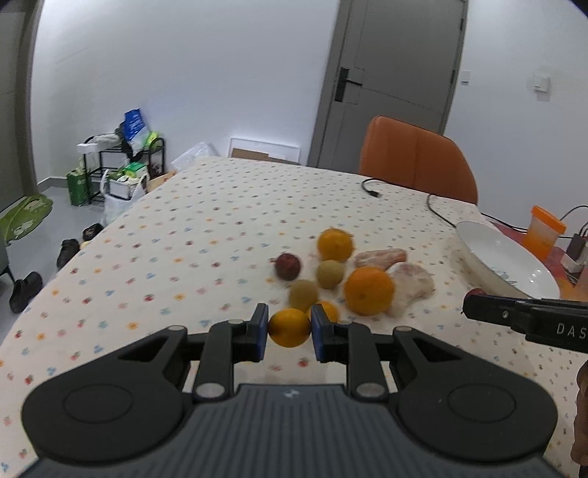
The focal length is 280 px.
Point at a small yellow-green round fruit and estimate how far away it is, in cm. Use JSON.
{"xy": [331, 271], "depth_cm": 24.5}
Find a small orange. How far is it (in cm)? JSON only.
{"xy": [368, 289], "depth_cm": 21.2}
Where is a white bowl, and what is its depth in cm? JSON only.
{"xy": [507, 269], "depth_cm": 34.6}
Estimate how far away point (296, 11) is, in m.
1.230
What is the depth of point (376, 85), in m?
1.462
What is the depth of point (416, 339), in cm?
8.8
